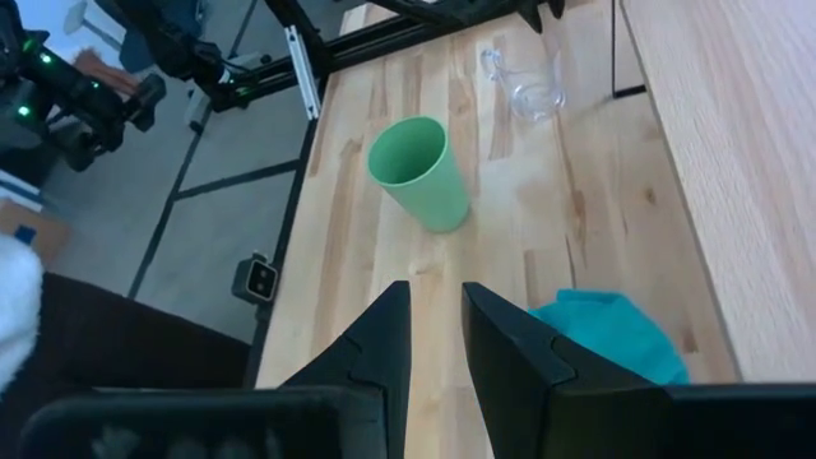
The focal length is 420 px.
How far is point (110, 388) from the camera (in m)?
0.742
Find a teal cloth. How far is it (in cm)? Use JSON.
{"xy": [599, 319], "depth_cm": 32.3}
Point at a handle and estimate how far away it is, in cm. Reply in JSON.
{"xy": [491, 55], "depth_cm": 60.7}
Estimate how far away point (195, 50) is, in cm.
74.4
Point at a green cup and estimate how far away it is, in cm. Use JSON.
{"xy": [412, 161], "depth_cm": 46.2}
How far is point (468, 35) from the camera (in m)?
0.653
